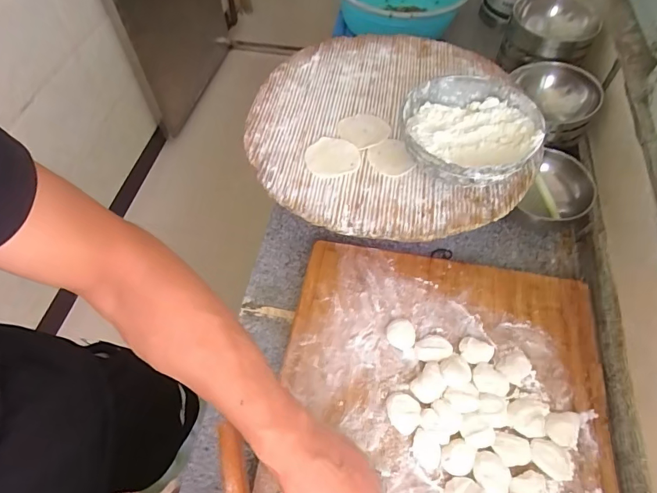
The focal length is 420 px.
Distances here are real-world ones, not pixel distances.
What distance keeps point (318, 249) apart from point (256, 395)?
0.941ft

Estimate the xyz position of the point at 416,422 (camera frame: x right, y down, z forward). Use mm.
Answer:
(102, 204, 484)

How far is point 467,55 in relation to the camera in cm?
69.2

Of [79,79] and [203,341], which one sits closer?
[203,341]

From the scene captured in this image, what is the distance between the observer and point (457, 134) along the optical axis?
21.16 inches

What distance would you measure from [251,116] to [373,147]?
0.20 metres

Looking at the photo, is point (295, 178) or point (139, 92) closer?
point (295, 178)

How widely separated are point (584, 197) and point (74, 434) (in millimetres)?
705

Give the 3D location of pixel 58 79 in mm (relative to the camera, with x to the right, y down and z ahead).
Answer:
(-872, -538, 1349)

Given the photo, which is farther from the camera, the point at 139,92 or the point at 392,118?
the point at 139,92

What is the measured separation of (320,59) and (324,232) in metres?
0.29

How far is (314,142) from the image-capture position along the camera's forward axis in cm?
59.4

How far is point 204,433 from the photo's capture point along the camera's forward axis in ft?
1.69

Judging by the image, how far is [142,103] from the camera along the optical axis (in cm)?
157.6

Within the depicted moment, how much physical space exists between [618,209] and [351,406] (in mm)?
473

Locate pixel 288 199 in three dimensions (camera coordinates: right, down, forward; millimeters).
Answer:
(-53, -62, 548)

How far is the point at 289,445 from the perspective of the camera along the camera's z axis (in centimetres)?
36.7

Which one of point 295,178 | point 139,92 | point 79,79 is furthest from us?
point 139,92

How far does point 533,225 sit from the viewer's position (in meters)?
0.65

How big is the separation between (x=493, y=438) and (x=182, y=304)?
0.37 m

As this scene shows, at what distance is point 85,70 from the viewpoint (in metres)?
1.39

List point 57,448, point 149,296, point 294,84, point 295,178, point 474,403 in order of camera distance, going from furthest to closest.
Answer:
point 294,84 > point 295,178 > point 474,403 > point 57,448 > point 149,296

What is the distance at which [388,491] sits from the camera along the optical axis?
456 millimetres
